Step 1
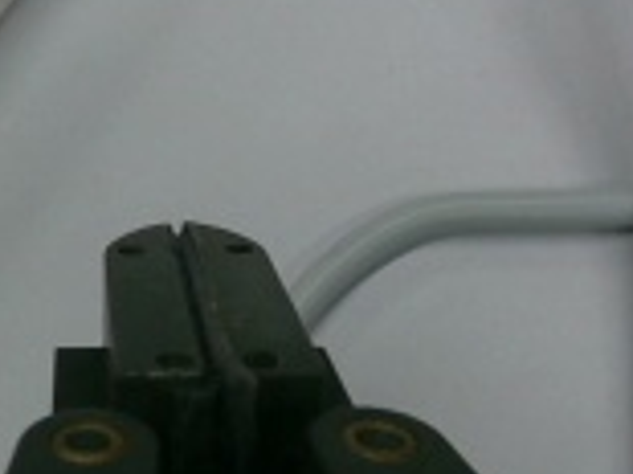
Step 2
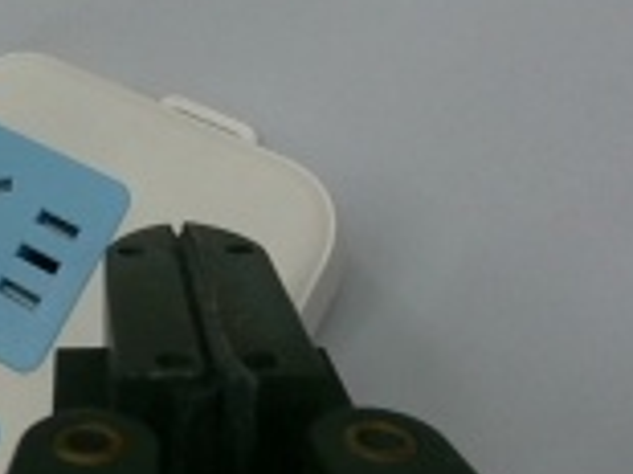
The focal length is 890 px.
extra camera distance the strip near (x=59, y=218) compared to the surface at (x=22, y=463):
7.1 cm
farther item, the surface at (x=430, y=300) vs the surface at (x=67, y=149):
the surface at (x=430, y=300)
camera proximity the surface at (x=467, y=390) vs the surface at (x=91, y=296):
the surface at (x=91, y=296)
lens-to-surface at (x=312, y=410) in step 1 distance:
8.3 cm
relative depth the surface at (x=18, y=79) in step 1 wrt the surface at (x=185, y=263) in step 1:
6.3 cm
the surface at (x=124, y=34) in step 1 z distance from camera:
18.1 cm
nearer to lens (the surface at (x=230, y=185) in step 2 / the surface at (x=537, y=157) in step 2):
the surface at (x=230, y=185) in step 2
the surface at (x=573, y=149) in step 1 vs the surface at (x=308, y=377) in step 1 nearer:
the surface at (x=308, y=377) in step 1
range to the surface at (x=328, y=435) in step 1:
7.5 cm
